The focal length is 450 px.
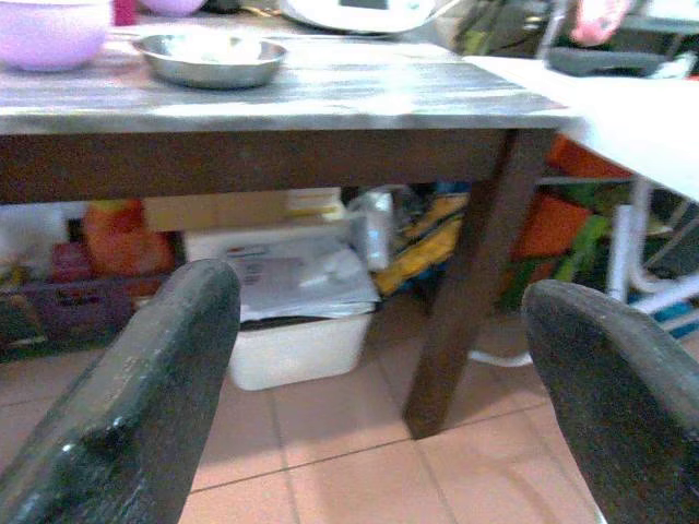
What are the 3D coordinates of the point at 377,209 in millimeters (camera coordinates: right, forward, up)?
(49, 962, 116)

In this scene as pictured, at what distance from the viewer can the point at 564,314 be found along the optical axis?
8.5cm

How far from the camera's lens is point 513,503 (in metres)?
0.862

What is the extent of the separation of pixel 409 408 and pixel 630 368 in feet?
3.060

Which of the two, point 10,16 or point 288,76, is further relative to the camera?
point 288,76

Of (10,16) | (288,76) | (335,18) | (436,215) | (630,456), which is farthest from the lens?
(436,215)

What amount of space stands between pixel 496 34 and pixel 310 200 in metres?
0.558

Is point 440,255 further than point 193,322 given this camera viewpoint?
Yes

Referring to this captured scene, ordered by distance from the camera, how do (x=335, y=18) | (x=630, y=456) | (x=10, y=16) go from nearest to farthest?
(x=630, y=456) → (x=10, y=16) → (x=335, y=18)

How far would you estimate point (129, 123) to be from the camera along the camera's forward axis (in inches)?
14.84

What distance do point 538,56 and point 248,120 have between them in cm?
68.6

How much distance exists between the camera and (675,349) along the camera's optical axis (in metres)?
0.067

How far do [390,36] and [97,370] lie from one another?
88.4cm

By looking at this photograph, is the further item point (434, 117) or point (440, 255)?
point (440, 255)

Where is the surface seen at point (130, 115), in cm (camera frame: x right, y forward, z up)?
(-19.2, 37.5, 12.6)

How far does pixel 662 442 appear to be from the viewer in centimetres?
6.1

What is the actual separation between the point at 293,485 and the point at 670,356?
0.914 metres

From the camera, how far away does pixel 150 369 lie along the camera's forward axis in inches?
2.40

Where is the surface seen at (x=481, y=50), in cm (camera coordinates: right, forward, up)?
(29.4, 102.7, 49.5)

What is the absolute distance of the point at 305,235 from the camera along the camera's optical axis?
1029mm

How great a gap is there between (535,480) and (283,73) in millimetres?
896

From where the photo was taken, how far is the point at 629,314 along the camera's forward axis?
76mm

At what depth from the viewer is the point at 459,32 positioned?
1082mm
